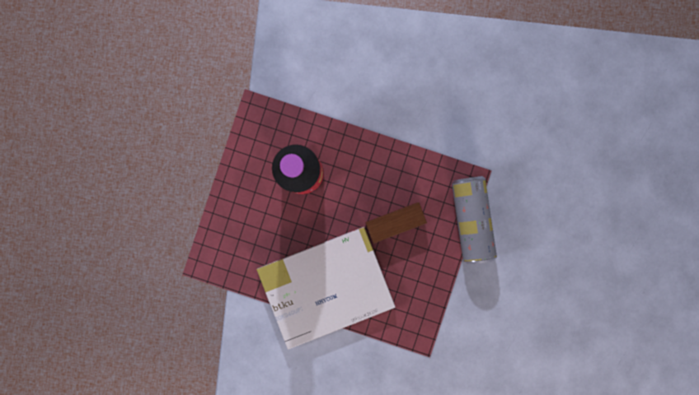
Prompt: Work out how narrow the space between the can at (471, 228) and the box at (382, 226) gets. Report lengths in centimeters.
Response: ~4.9 centimetres

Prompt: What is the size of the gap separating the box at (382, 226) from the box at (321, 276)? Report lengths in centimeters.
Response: ~0.5 centimetres

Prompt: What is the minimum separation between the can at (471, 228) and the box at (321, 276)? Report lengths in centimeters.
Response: ~12.8 centimetres

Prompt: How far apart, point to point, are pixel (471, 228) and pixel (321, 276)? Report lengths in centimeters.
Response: ~25.0 centimetres

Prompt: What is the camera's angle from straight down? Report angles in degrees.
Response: ~1°

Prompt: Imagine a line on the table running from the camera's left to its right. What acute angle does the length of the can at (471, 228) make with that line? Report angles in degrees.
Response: ~82°

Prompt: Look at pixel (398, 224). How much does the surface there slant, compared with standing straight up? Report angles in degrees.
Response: ~90°

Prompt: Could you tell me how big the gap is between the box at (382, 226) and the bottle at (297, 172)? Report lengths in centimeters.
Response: ~9.5 centimetres

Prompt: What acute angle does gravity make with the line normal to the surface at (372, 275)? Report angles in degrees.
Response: ~0°

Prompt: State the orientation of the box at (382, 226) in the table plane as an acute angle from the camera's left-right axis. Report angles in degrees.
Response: ~21°

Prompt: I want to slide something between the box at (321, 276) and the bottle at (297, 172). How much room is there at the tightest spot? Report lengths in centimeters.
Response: ~8.3 centimetres

